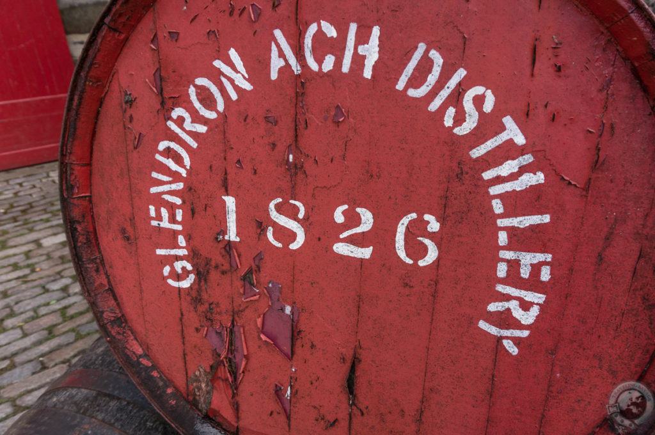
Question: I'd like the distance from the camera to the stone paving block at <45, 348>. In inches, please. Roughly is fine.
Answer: 47 inches

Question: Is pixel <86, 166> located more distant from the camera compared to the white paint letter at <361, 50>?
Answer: yep

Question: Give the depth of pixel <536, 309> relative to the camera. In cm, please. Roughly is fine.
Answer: 54 centimetres

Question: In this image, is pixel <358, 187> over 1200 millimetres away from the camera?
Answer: nope

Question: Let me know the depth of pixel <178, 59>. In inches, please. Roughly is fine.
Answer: 22 inches

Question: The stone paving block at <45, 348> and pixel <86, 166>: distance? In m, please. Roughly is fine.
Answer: 0.79 metres

